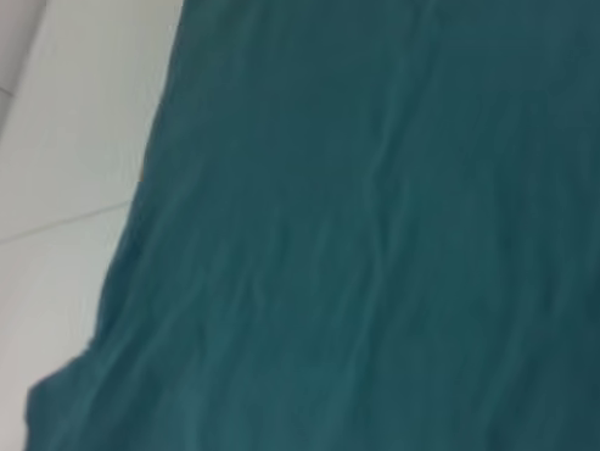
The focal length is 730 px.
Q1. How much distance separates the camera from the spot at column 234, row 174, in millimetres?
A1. 526 mm

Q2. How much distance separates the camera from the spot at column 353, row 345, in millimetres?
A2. 386 mm

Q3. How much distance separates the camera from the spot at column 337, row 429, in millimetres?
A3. 371 mm

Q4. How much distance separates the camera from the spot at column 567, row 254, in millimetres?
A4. 325 mm

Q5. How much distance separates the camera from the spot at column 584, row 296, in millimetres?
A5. 312 mm

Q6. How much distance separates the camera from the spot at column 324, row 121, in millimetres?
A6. 482 mm

